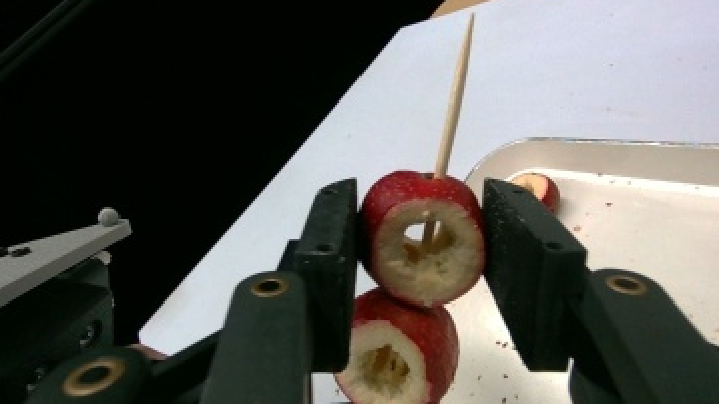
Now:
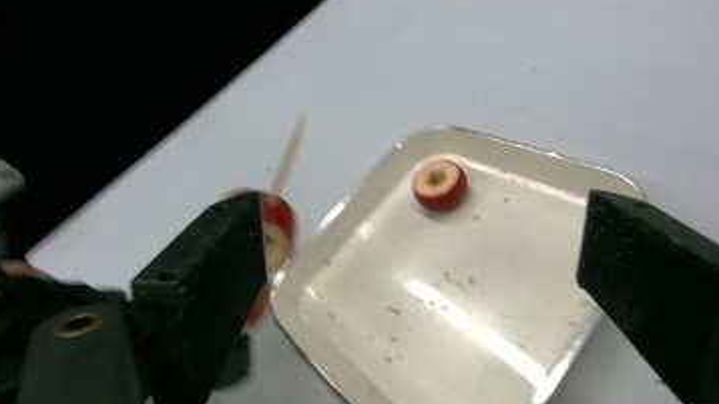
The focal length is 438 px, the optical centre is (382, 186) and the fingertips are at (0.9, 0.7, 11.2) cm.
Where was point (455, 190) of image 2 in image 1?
[547, 201]
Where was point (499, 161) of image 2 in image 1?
[592, 164]
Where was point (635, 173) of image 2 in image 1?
out of view
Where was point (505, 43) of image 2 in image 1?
[572, 47]
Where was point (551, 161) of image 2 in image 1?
[656, 152]
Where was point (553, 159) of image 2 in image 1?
[658, 149]
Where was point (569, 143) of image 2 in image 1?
[674, 130]
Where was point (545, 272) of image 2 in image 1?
[675, 277]
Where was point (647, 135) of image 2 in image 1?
out of view
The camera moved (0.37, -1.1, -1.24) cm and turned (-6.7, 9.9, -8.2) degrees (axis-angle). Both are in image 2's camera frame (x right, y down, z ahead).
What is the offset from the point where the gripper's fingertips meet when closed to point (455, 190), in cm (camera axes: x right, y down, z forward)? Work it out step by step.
Match in image 1: (547, 201)
Lens distortion: small
Without the rotation = (547, 201) rotated by (6.7, -9.9, 8.2) degrees = (465, 167)
Parallax in y = 167 − 190 = -23 px
Pixels from centre = 167 − 186 = -19 px
Depth = (focal length × move down − pixels from centre × move ahead) ÷ parallax = (438 × (-1.1) − (-19) × (-1.24)) ÷ (-23) = (-481.8 − 23.56) ÷ (-23) = -505.36 ÷ (-23) = 22.0 cm
Right of the camera = (x − centre x) × depth ÷ focal length = (455 − 382) × 22.0 ÷ 438 = 3.7 cm
Down from the camera = (y − centre y) × depth ÷ focal length = (190 − 186) × 22.0 ÷ 438 = 0.2 cm
From the fingertips = (right, down, depth) − fingertips = (3.7, 0.2, 22.0) − (0.9, 0.7, 11.2) = (2.8, -0.5, 10.8) cm
Would closing now pinch that exact spot? no
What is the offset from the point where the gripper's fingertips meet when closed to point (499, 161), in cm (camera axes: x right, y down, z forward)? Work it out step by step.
Match in image 1: (592, 164)
Lens distortion: small
Without the rotation = (592, 164) rotated by (6.7, -9.9, 8.2) degrees = (511, 139)
Parallax in y = 139 − 161 = -22 px
Pixels from centre = 139 − 186 = -47 px
Depth = (focal length × move down − pixels from centre × move ahead) ÷ parallax = (438 × (-1.1) − (-47) × (-1.24)) ÷ (-22) = (-481.8 − 58.28) ÷ (-22) = -540.08 ÷ (-22) = 24.5 cm
Right of the camera = (x − centre x) × depth ÷ focal length = (499 − 382) × 24.5 ÷ 438 = 6.5 cm
Down from the camera = (y − centre y) × depth ÷ focal length = (161 − 186) × 24.5 ÷ 438 = -1.4 cm
From the fingertips = (right, down, depth) − fingertips = (6.5, -1.4, 24.5) − (0.9, 0.7, 11.2) = (5.6, -2.1, 13.3) cm
Would closing now pinch that exact spot? no
